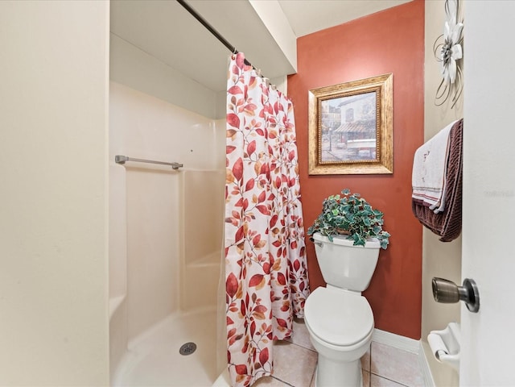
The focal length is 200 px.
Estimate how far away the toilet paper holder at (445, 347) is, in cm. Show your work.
Opposite edges: (457, 323), (457, 371)
Physical size: about 16.9 cm
Apparent size = 371 - 323 = 48 px
Depth = focal length * physical size / apparent size = 200 * 16.9 / 48 = 70.4 cm
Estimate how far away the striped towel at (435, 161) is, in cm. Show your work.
Opposite edges: (451, 122), (435, 213)
Physical size: about 36.9 cm
Apparent size = sqrt((451 - 435)^2 + (213 - 122)^2) = 92 px
Depth = focal length * physical size / apparent size = 200 * 36.9 / 92 = 80.2 cm
